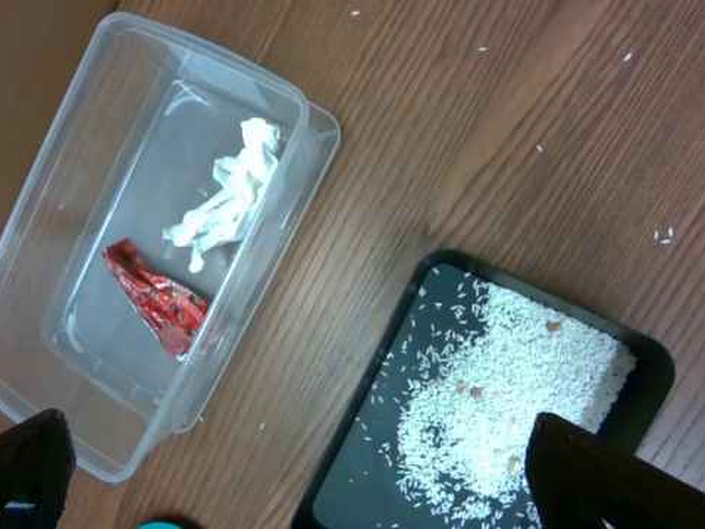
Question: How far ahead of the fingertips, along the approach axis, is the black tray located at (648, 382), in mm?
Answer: Around 206 mm.

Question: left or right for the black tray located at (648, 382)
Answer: Right.

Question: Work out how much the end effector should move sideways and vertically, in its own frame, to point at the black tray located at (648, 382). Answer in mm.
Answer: Right: 254 mm, down: 151 mm.

